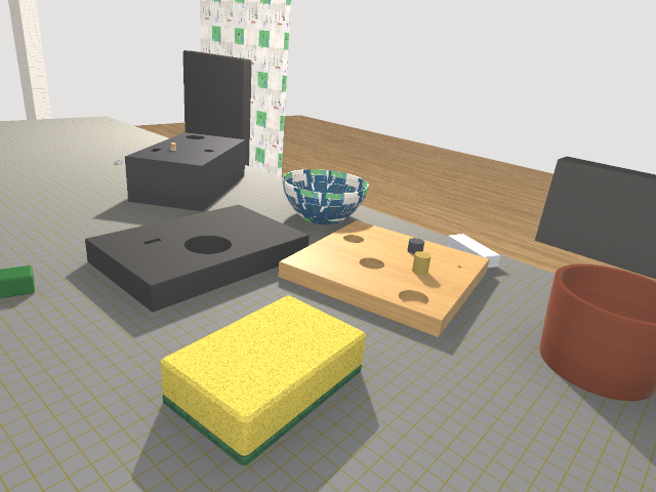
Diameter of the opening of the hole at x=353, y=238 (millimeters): 23
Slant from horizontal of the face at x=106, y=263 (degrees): 90
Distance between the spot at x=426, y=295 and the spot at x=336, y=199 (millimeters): 191
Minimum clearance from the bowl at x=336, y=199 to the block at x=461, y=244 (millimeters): 113
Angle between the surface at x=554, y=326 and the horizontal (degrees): 85
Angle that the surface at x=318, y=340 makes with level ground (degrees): 0
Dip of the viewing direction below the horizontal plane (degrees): 23
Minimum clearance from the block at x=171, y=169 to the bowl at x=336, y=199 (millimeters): 94
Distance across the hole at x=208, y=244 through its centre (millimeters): 44
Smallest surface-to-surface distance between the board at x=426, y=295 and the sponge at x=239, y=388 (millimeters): 69
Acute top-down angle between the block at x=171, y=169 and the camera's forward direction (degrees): 5
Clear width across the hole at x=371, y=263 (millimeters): 25
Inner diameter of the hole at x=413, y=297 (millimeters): 27
